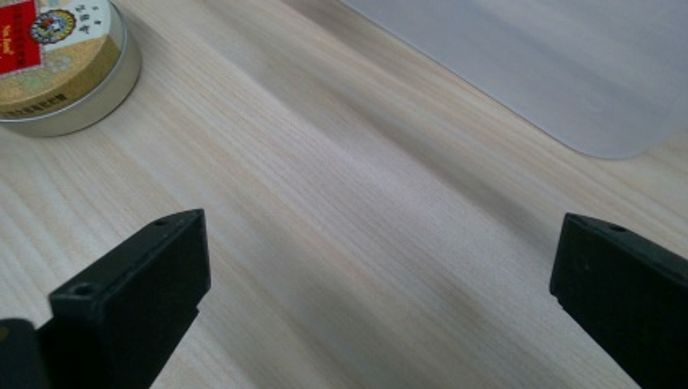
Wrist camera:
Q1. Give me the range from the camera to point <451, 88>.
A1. 158 mm

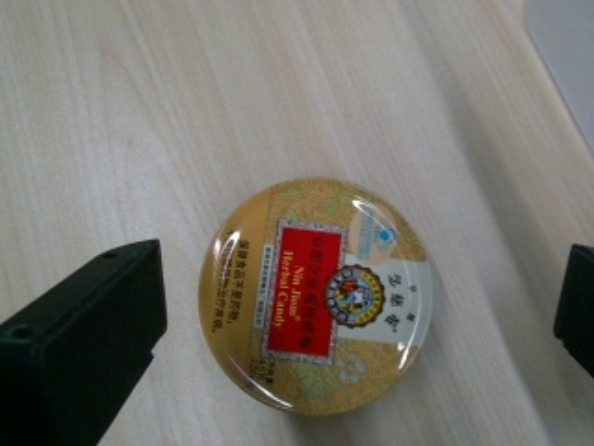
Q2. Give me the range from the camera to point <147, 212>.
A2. 151 mm

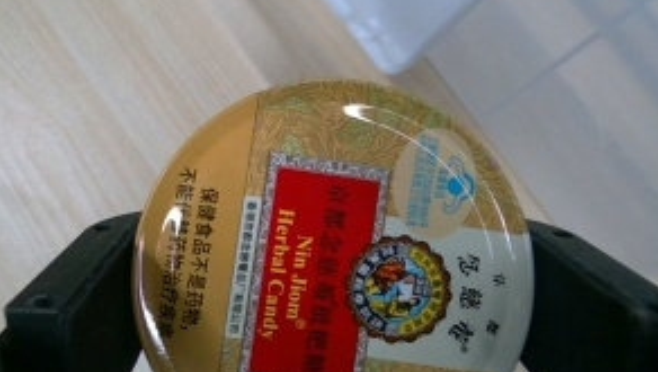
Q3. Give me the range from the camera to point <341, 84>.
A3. 74 mm

